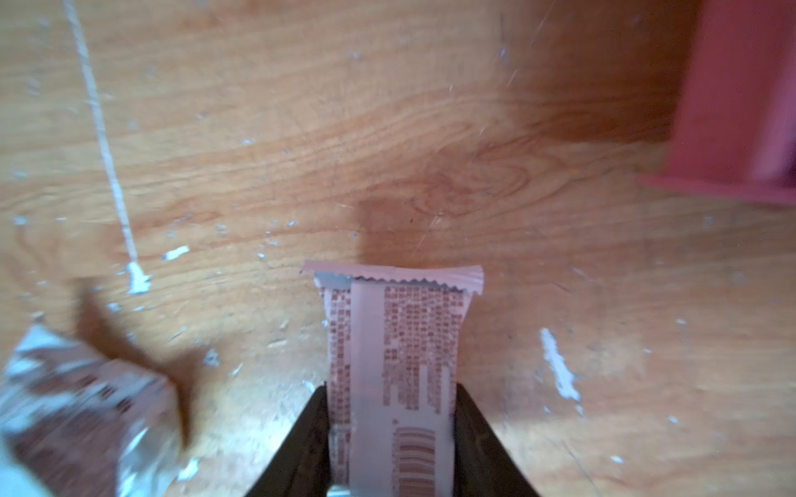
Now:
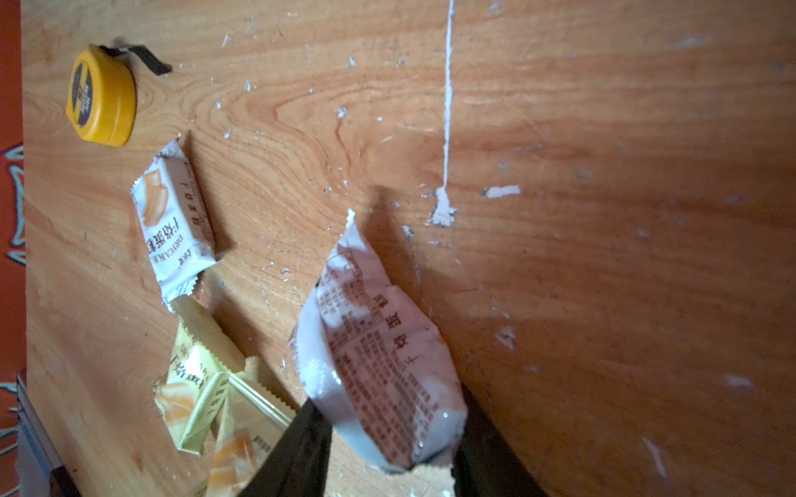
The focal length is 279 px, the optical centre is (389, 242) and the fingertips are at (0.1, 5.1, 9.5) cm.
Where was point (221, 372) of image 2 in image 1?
out of view
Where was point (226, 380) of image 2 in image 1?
out of view
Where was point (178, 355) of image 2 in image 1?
out of view
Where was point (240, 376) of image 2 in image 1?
out of view
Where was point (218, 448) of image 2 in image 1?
out of view
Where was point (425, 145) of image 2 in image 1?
[110, 232]
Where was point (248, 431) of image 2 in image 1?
out of view
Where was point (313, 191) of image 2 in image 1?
[8, 301]
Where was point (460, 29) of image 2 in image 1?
[112, 141]
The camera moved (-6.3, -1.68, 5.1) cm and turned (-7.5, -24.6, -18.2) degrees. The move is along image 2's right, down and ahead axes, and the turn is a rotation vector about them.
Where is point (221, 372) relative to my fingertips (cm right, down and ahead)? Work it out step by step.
Match in image 1: out of view, so can't triangulate
Depth ~ 13.4 cm
Right of the camera ~ -8.1 cm
Down from the camera ~ 5.8 cm
Offset = (right, down, depth) - fingertips = (-8.1, 5.8, 13.4) - (0.1, 5.1, 9.5) = (-8.2, 0.7, 3.9) cm
Would the fingertips close on that exact spot? no
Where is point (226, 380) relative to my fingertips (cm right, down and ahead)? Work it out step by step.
Match in image 1: out of view, so can't triangulate
Depth ~ 13.5 cm
Right of the camera ~ -7.9 cm
Down from the camera ~ 6.2 cm
Offset = (right, down, depth) - fingertips = (-7.9, 6.2, 13.5) - (0.1, 5.1, 9.5) = (-8.0, 1.1, 4.0) cm
Would the fingertips close on that exact spot? no
